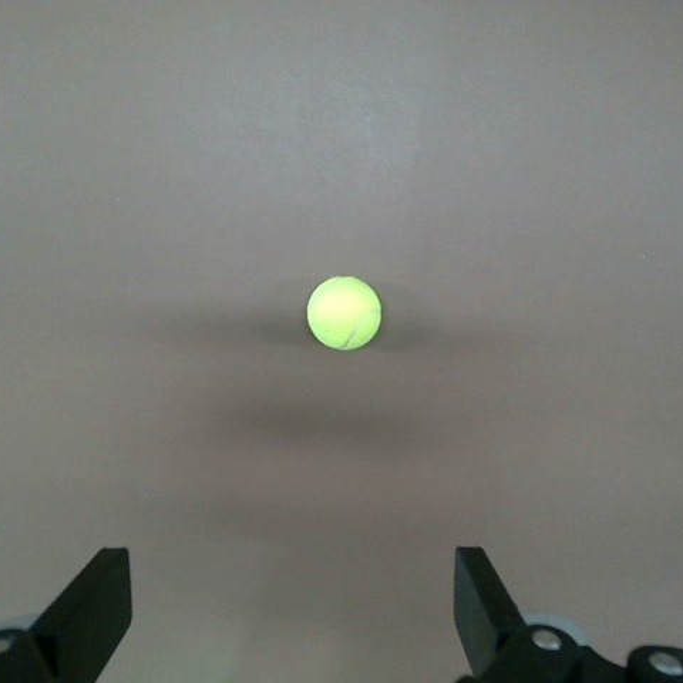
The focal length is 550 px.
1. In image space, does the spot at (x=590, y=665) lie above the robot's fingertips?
no
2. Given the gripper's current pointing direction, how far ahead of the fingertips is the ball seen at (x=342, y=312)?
about 12.5 inches
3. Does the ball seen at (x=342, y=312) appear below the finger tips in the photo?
no
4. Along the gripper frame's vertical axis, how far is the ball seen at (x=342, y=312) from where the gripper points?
2.6 inches up
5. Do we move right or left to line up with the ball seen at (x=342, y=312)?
right
